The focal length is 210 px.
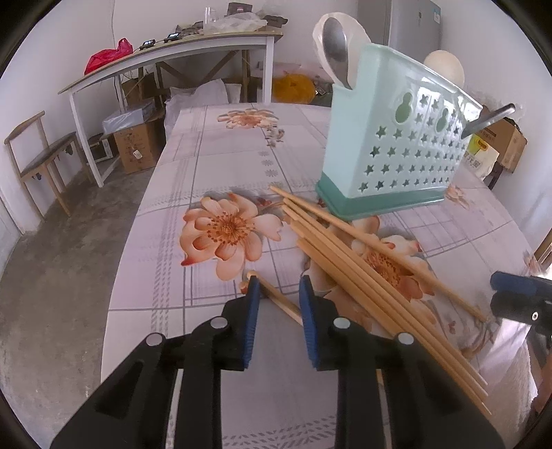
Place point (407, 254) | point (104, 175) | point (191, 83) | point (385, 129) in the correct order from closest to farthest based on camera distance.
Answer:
point (385, 129), point (407, 254), point (104, 175), point (191, 83)

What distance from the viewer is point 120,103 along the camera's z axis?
101.4 centimetres

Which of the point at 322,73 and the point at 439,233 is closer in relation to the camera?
the point at 439,233

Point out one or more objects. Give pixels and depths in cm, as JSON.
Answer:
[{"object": "holder", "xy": [393, 152], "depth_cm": 13.5}, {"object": "table", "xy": [193, 155], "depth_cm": 24.3}]

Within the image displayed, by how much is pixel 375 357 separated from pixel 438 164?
0.197 m

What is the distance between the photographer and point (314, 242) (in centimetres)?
15.1

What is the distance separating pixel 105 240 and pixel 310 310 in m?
0.969

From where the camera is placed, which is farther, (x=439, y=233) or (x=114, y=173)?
(x=114, y=173)

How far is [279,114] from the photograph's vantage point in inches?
14.25

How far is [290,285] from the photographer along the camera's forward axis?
0.129 meters

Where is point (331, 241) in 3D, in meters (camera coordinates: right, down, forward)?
(0.041, 0.007, 0.152)

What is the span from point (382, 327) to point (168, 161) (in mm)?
281

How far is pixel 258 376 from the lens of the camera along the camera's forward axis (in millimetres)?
89

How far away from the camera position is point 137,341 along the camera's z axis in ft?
0.306

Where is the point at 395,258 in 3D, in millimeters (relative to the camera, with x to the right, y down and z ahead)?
(91, 20, 143)

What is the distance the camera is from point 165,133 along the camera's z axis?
41.64 inches

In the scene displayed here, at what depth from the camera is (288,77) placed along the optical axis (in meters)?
1.290

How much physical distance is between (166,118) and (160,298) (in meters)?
1.269
